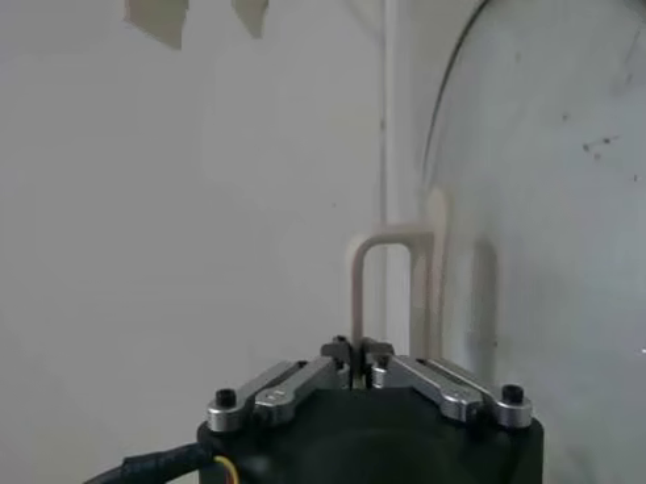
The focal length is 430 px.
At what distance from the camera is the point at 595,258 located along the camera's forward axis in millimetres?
131

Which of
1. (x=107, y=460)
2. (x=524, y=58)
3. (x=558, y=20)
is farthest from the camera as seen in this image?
(x=107, y=460)

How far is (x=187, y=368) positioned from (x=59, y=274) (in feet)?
0.74

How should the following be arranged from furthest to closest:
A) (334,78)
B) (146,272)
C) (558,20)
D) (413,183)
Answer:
(146,272), (334,78), (413,183), (558,20)

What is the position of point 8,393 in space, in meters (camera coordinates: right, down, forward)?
(-0.474, 0.229, 0.654)

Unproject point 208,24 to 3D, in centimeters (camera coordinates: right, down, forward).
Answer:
(-14.7, -27.9, 55.8)

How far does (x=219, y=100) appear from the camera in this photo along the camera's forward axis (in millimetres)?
574

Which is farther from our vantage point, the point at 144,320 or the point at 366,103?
the point at 144,320

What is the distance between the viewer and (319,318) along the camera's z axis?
2.048 ft

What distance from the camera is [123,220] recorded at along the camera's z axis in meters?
0.60

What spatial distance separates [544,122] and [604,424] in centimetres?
10.4

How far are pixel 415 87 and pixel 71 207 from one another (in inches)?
19.31

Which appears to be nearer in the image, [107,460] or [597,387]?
[597,387]

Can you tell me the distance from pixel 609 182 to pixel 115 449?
75.9cm

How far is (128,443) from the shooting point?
2.187 feet

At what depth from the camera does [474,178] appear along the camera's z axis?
232 millimetres

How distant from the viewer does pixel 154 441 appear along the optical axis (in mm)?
665

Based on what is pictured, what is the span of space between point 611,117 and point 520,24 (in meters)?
0.07

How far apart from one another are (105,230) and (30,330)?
19.4cm

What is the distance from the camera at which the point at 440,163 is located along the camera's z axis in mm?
297

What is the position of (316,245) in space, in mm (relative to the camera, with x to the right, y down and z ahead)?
(-9, 5, 606)

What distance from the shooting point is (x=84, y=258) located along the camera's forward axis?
24.25 inches

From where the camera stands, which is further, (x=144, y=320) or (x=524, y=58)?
(x=144, y=320)
